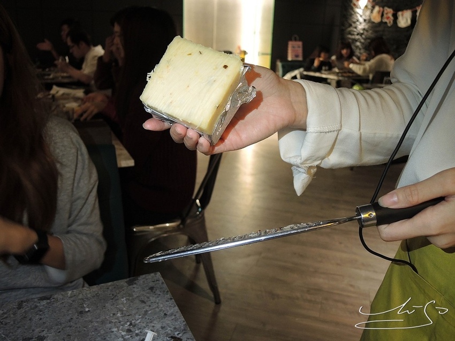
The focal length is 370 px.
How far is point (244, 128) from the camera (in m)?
0.36
